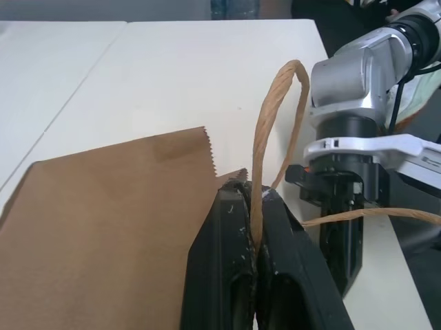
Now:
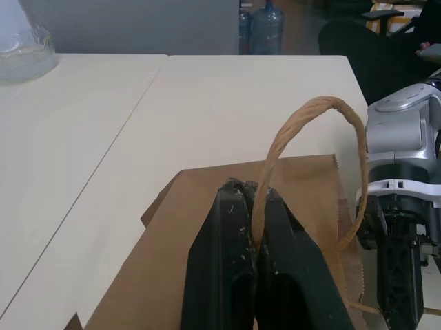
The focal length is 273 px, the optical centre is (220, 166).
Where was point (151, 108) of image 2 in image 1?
[107, 77]
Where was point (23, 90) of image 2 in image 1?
out of view
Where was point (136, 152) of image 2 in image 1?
[88, 121]
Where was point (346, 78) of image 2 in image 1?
[312, 42]
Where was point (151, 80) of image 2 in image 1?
[108, 47]
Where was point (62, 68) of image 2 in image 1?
[9, 36]
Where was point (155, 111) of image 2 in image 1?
[110, 79]
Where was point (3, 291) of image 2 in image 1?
out of view
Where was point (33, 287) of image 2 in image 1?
out of view
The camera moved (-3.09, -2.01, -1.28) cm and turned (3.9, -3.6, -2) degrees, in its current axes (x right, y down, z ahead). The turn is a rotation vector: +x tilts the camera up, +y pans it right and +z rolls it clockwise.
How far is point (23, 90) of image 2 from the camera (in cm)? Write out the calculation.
In image 1: out of view, so can't triangulate
Estimated depth: about 53.0 cm
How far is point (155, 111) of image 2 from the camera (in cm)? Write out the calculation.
In image 1: (110, 79)
Lens distortion: small
Corrected for the turn = (110, 79) rotated by (-3.9, 3.6, 2) degrees = (134, 97)
Disparity in x = 134 - 155 = -21 px
Pixels from centre = 134 - 220 = -86 px
Depth = (focal length * move right - pixels from centre * move ahead) / disparity = (273 * (-3.09) - (-86) * (-1.28)) / (-21) = (-843.57 - 110.08) / (-21) = -953.65 / (-21) = 45.4 cm
